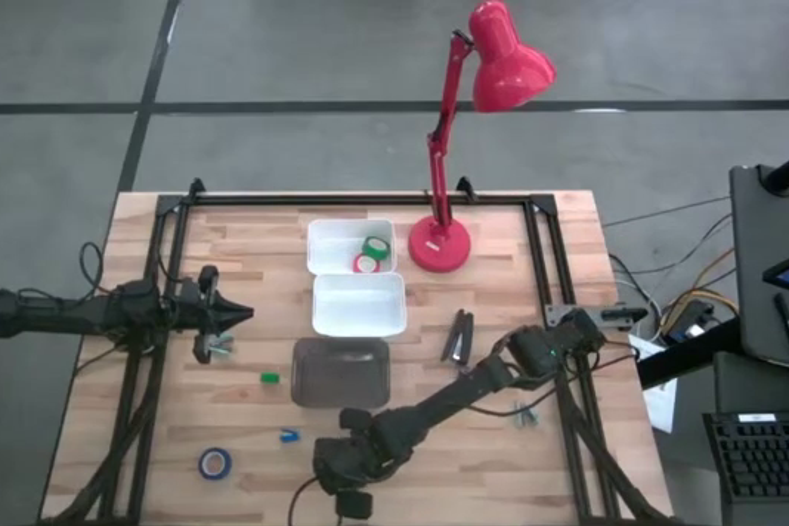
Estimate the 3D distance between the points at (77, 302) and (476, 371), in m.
0.707
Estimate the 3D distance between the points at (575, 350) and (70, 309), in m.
0.941
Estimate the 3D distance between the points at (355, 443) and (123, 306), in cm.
44.2
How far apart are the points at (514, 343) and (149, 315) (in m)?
0.608
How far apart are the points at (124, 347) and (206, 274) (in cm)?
22.7
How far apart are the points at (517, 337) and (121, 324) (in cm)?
66.7
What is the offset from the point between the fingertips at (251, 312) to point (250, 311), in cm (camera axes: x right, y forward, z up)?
-0.3, -0.1, 0.3
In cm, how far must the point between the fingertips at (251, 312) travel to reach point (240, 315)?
2.4
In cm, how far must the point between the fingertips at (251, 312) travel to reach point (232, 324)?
4.2
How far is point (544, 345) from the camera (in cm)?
71.3
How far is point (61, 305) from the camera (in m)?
0.849
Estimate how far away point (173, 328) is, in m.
0.869
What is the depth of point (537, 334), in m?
0.721
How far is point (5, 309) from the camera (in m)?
0.823
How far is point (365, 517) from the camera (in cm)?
80.4
